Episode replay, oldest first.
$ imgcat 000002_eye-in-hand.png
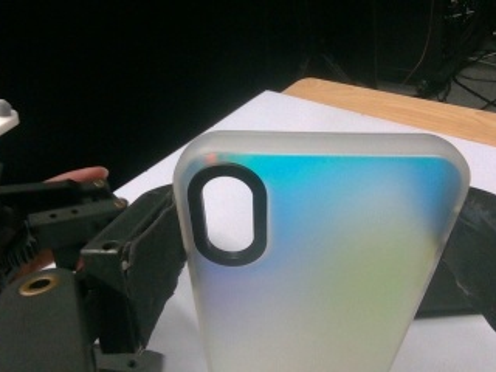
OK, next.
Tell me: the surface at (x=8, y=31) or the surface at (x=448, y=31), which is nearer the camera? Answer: The surface at (x=8, y=31).
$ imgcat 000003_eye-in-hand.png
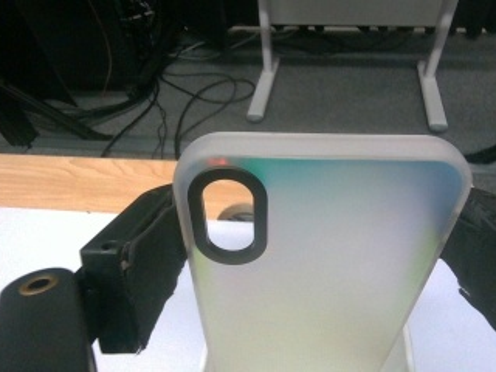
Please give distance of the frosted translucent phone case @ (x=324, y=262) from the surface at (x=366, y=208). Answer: 2 centimetres.
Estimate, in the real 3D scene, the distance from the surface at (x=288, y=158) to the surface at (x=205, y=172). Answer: 2 centimetres.
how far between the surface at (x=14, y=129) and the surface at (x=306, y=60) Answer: 130 centimetres.
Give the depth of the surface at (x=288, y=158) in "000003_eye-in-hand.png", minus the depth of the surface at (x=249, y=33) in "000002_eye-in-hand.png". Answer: -120 centimetres.
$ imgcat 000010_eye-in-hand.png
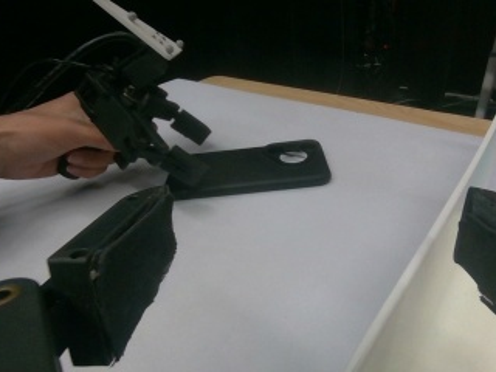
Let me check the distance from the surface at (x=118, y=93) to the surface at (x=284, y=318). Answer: 23 centimetres.
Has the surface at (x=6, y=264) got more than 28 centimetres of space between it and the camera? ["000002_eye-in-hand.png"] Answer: No.
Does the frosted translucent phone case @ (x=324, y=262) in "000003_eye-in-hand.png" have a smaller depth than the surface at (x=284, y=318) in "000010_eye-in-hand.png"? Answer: Yes.
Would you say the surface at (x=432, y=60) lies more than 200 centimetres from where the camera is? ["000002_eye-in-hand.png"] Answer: No.
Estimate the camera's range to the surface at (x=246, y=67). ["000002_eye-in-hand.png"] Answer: 131 centimetres.
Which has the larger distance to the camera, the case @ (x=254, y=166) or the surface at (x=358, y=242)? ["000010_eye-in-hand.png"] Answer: The case @ (x=254, y=166).
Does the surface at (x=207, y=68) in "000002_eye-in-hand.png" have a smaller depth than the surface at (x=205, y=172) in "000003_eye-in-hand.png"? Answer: No.
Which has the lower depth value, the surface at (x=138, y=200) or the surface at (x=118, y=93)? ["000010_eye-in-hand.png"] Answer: The surface at (x=138, y=200).
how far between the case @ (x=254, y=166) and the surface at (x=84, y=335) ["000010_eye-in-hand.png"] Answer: 28 centimetres.
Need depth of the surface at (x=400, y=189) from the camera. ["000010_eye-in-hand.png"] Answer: 30 centimetres.
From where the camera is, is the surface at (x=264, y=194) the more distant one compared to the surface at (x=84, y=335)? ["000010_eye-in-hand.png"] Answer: Yes.
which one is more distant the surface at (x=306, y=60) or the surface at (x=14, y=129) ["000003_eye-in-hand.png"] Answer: The surface at (x=306, y=60).
